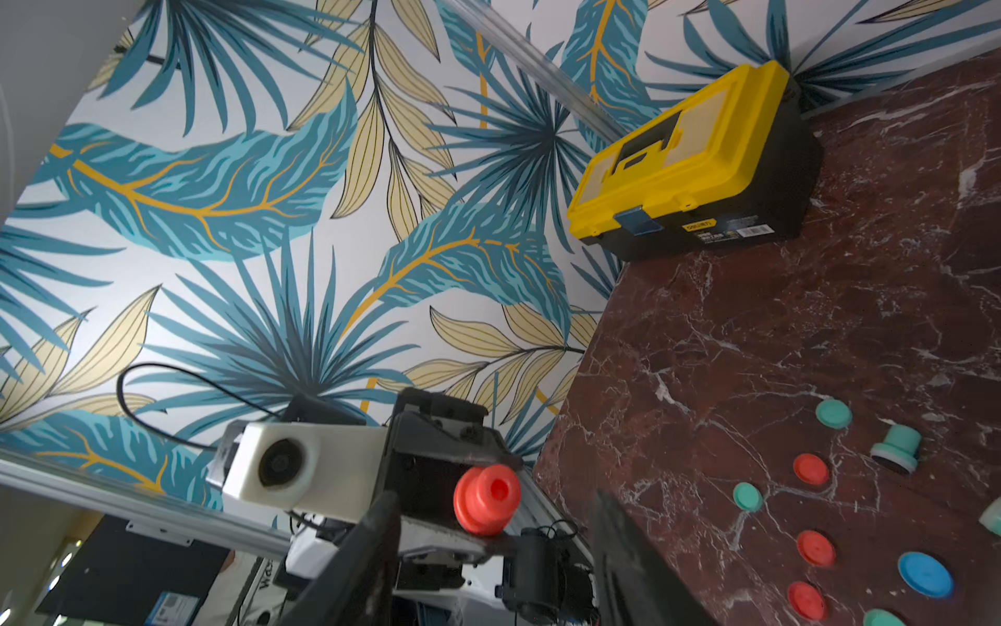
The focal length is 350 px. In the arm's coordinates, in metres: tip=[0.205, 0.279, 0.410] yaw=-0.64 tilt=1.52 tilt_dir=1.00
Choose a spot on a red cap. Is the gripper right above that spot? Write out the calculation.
Red cap: pixel (808, 466)
Where the gripper would land: below the image
Gap right in the image: about 0.001 m
Gap up in the image: about 0.176 m
Image right, in the arm's axes = (cos(yaw), sin(yaw)) = (cos(-0.64), sin(-0.64)) = (0.802, -0.597)
Image up, in the arm's axes = (-sin(yaw), cos(yaw)) = (0.597, 0.802)
Move = gap right * image right + gap up * image up = 0.001 * (0.802, -0.597) + 0.176 * (0.597, 0.802) = (0.106, 0.141) m
Goal = tip + move = (0.205, 0.279) + (0.106, 0.141) = (0.311, 0.420) m
Distance to move = sqrt(0.106^2 + 0.141^2) = 0.176 m
Lined up (within 0.02 m)? 0.176 >= 0.02, so no
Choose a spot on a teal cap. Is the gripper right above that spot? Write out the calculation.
Teal cap: pixel (832, 409)
Where the gripper would land: below the image
Gap right in the image: about 0.053 m
Gap up in the image: about 0.204 m
Image right, in the arm's axes = (cos(yaw), sin(yaw)) = (cos(-0.64), sin(-0.64)) = (0.802, -0.597)
Image up, in the arm's axes = (-sin(yaw), cos(yaw)) = (0.597, 0.802)
Move = gap right * image right + gap up * image up = 0.053 * (0.802, -0.597) + 0.204 * (0.597, 0.802) = (0.164, 0.132) m
Goal = tip + move = (0.205, 0.279) + (0.164, 0.132) = (0.369, 0.411) m
Distance to move = sqrt(0.164^2 + 0.132^2) = 0.211 m
Lined up (within 0.02 m)? 0.211 >= 0.02, so no
